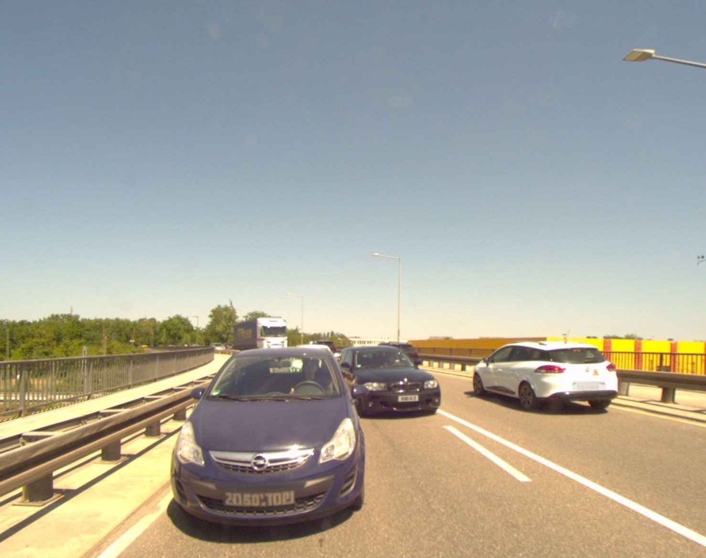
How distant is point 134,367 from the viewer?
474 inches

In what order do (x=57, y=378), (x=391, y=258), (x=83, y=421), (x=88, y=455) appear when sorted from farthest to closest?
1. (x=391, y=258)
2. (x=57, y=378)
3. (x=83, y=421)
4. (x=88, y=455)

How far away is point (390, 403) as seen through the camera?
7.88 meters

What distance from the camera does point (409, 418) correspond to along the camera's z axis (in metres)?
8.75

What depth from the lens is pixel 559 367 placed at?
316 inches

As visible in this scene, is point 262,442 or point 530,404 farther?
point 530,404

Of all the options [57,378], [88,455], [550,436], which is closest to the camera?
[88,455]

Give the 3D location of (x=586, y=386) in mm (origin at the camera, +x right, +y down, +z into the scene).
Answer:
(4174, 1933, 7687)

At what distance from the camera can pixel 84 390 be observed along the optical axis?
9231 millimetres

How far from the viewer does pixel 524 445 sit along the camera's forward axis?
6.47m

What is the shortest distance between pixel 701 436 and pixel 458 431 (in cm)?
378

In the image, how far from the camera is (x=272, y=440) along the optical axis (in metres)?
3.37

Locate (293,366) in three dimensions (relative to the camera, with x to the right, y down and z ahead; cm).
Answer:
(-69, 100, 486)

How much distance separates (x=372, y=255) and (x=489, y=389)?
26.7m

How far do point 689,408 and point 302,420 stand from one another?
9569 millimetres

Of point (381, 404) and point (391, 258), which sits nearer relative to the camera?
point (381, 404)

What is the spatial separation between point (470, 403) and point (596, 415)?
3063 mm

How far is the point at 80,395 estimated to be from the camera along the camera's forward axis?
9038 millimetres

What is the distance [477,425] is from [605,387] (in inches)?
90.5

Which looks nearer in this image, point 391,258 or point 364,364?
point 364,364

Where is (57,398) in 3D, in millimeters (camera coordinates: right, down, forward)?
(-5852, 2343, 8140)

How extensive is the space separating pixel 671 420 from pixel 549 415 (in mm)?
2254

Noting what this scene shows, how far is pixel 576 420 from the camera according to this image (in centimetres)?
841
